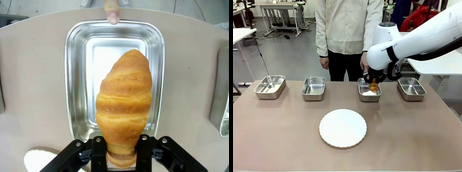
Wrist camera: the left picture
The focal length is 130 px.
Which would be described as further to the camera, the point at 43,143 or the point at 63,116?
the point at 43,143

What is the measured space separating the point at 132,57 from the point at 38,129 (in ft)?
0.864

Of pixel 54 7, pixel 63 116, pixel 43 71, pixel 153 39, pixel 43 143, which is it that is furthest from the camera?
pixel 54 7

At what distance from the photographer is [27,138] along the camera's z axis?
0.260 metres

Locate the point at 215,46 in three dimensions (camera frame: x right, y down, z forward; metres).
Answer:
(0.196, -0.082, 0.187)

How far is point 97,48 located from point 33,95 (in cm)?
16.3

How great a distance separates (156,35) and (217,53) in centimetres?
15.6

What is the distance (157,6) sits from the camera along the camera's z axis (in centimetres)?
94.5

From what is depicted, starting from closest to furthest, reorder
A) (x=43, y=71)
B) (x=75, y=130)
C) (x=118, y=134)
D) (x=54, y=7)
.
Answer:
(x=118, y=134)
(x=75, y=130)
(x=43, y=71)
(x=54, y=7)

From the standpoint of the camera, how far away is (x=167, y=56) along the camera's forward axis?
0.666 ft

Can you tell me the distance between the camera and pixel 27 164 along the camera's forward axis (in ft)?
0.886

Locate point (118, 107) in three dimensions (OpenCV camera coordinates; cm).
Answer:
(0.3, 1.5, 10.5)

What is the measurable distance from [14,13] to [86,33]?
65.30 inches

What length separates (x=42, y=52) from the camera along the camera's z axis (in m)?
0.209

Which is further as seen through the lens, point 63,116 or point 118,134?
point 63,116

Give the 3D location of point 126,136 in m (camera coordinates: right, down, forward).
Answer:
(0.010, 0.040, 0.102)

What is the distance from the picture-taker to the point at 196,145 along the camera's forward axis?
0.806 ft

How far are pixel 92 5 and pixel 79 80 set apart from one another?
3.507 ft

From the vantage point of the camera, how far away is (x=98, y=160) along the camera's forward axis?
0.081m

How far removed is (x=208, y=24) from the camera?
181mm

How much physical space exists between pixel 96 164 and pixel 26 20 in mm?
278

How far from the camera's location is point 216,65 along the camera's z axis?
197 mm

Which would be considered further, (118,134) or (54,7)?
(54,7)
